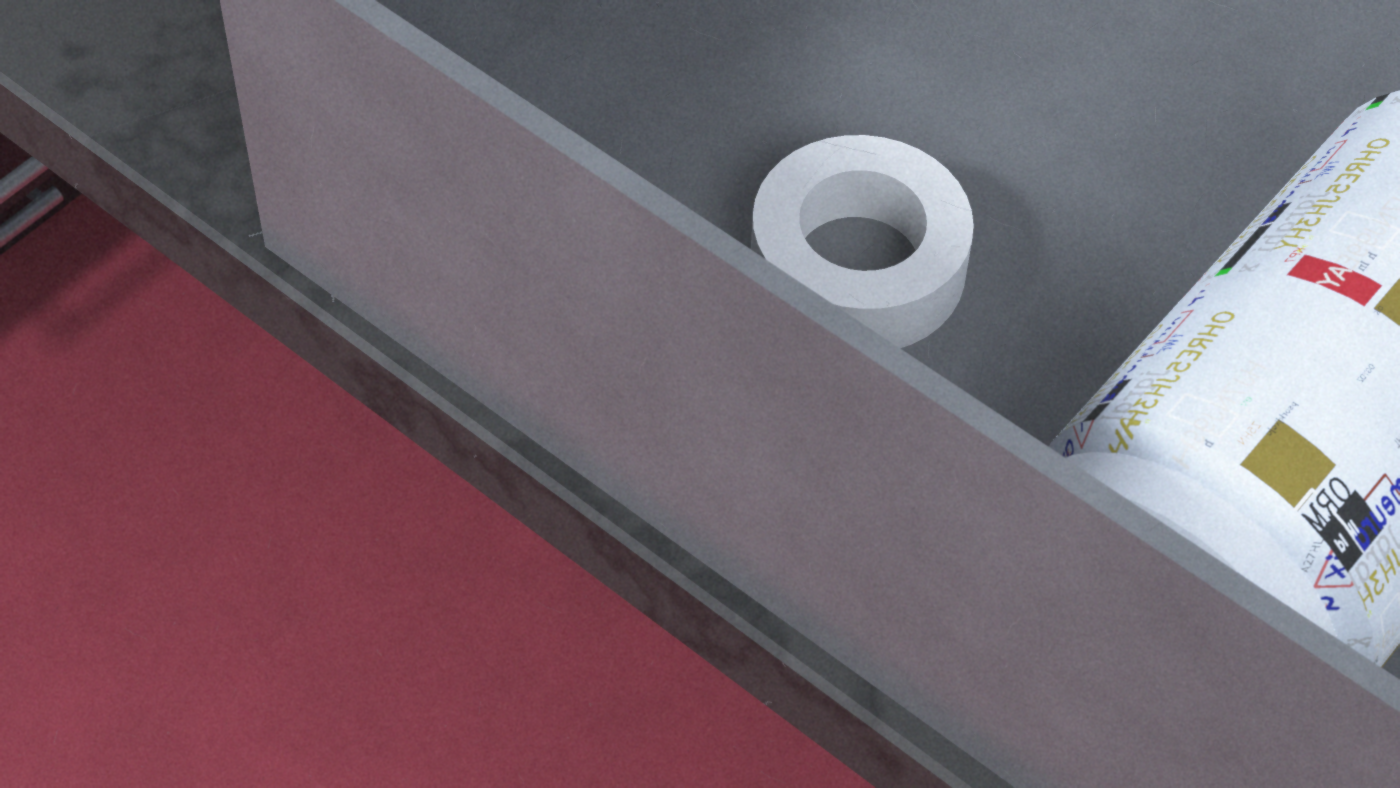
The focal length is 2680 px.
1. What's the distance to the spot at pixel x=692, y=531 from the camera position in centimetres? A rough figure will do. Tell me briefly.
Roughly 63 cm.
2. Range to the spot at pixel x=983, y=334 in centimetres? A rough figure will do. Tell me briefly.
The camera is 67 cm from the spot at pixel x=983, y=334.
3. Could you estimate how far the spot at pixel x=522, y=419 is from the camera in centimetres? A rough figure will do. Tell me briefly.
About 65 cm from the camera.
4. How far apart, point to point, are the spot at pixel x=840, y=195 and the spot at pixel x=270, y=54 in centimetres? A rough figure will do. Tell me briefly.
I'd say 16 cm.
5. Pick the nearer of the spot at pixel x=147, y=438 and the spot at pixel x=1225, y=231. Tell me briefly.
The spot at pixel x=1225, y=231, I think.
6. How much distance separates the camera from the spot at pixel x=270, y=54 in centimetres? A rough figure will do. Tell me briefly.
Estimated at 61 cm.
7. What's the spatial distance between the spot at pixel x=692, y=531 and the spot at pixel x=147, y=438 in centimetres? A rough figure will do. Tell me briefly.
~108 cm
